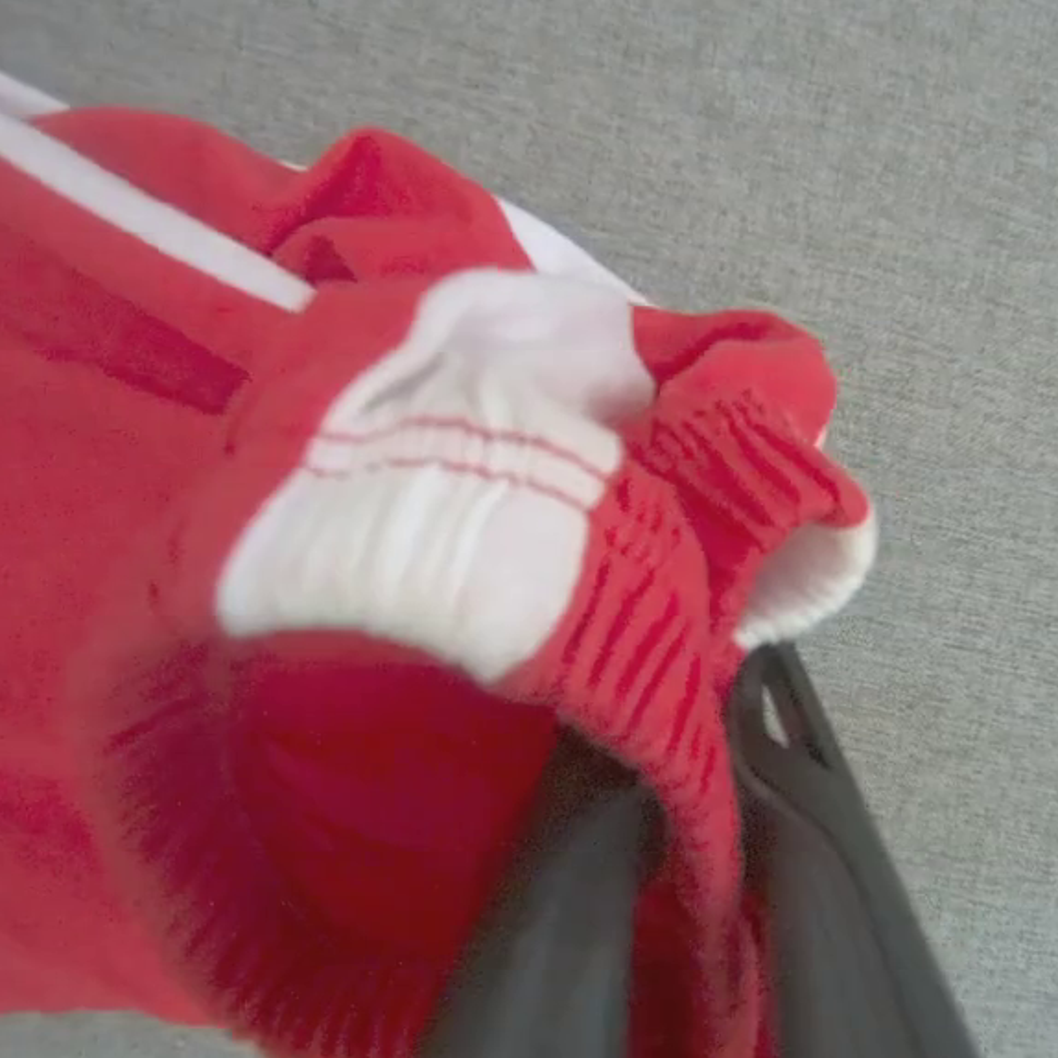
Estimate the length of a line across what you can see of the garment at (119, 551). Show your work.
Physical span ≈ 15.3 cm
Opposite edges: (34, 1009), (200, 125)
Span in pixels = sqrt((200 - 34)^2 + (1009 - 125)^2) = 899 px
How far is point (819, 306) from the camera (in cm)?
16.9
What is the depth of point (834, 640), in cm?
17.2
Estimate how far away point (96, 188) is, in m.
0.13
